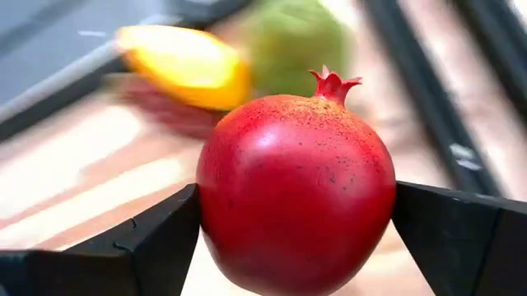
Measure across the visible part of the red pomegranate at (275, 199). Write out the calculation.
True size: about 6.9 cm
Opposite edges: (202, 229), (389, 155)
Size in the image = sqrt((389 - 202)^2 + (229 - 155)^2) = 201 px
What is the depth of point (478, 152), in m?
0.173
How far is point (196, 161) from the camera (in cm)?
24.6
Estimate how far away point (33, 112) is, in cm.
30.2
